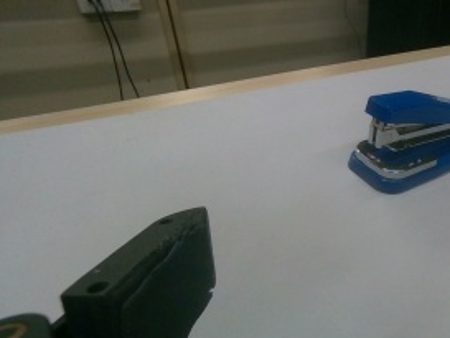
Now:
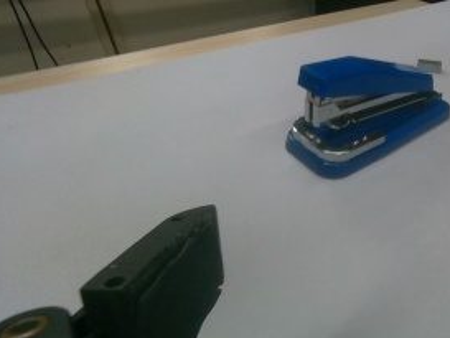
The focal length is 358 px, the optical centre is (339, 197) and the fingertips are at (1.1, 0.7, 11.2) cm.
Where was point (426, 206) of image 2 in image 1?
out of view
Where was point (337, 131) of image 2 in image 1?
[395, 153]
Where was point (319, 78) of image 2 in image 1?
[384, 107]
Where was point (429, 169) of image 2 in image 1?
out of view
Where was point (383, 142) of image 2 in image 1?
[435, 165]
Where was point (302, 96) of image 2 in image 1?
[368, 122]
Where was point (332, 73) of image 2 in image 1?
[395, 103]
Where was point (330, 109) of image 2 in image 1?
[391, 134]
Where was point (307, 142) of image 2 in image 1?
[368, 161]
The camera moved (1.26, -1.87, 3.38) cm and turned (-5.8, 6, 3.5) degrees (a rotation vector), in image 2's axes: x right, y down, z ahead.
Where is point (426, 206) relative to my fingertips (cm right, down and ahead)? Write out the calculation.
Same point in image 1: out of view, so can't triangulate
Depth by eye ≈ 21.3 cm
Right of the camera = (x - centre x) * depth / focal length = (426 - 339) * 21.3 / 358 = 5.2 cm
Down from the camera = (y - centre y) * depth / focal length = (206 - 197) * 21.3 / 358 = 0.5 cm
Offset = (right, down, depth) - fingertips = (5.2, 0.5, 21.3) - (1.1, 0.7, 11.2) = (4.1, -0.2, 10.1) cm
Between the fingers? no
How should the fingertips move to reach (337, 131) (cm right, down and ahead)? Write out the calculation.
Same point in image 1: (395, 153)
Lens distortion: small
Corrected for the turn = (395, 153) rotated by (5.8, -6, -3.5) degrees = (354, 114)
Shift in x = 354 - 337 = 17 px
Pixels from centre = 354 - 339 = 15 px
Depth = (focal length * move right - pixels from centre * move ahead) / shift = (358 * 1.26 - 15 * 3.38) / 17 = (451.08 - 50.7) / 17 = 400.38 / 17 = 23.6 cm
Right of the camera = (x - centre x) * depth / focal length = (337 - 339) * 23.6 / 358 = -0.1 cm
Down from the camera = (y - centre y) * depth / focal length = (131 - 197) * 23.6 / 358 = -4.4 cm
Offset = (right, down, depth) - fingertips = (-0.1, -4.4, 23.6) - (1.1, 0.7, 11.2) = (-1.2, -5.1, 12.4) cm
Between the fingers? no
